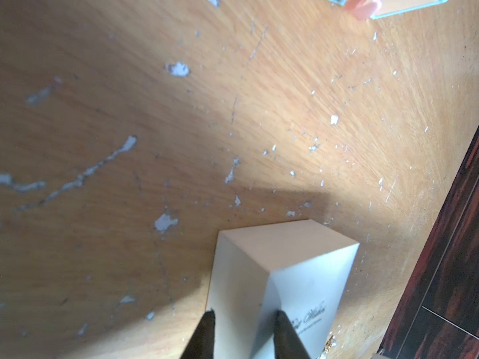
the white box at pixel <283, 265> horizontal offset from tool tip (cm): right by 1.8
vertical TCP jog to the white box at pixel <283, 265> in wrist frame (cm): up by 2.6
